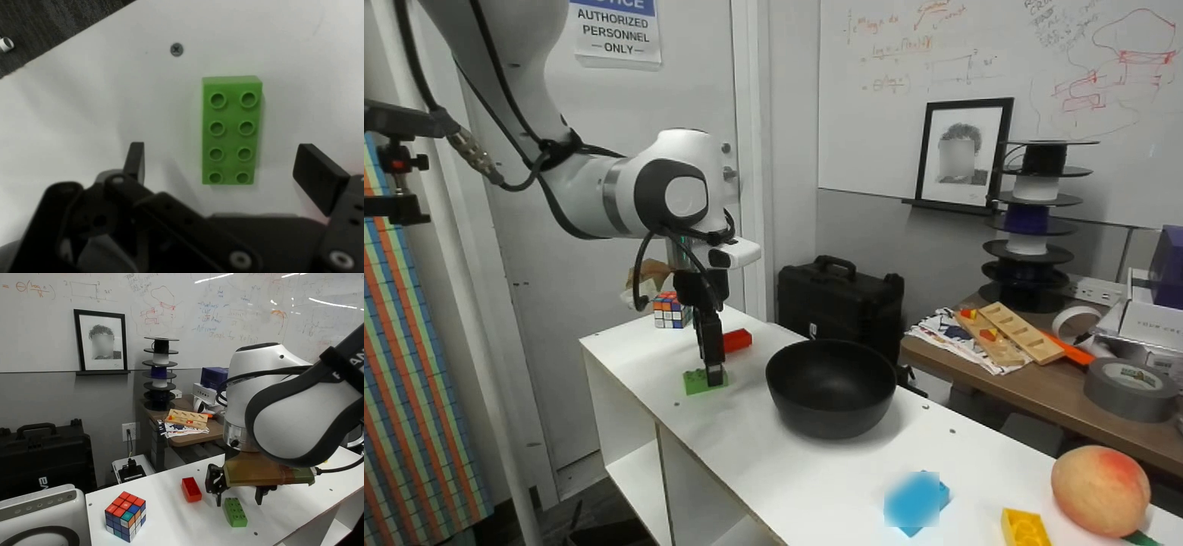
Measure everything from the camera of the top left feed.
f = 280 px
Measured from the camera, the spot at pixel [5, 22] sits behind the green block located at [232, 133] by 79 centimeters.
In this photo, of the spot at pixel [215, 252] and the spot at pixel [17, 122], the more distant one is the spot at pixel [17, 122].
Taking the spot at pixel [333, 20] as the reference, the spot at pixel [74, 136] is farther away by 3 centimeters.
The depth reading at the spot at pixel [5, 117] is 19 centimeters.
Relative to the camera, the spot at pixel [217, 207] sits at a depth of 20 centimeters.
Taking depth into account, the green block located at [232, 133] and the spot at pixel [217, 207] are 7 centimeters apart.
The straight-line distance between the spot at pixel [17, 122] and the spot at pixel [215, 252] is 17 centimeters.
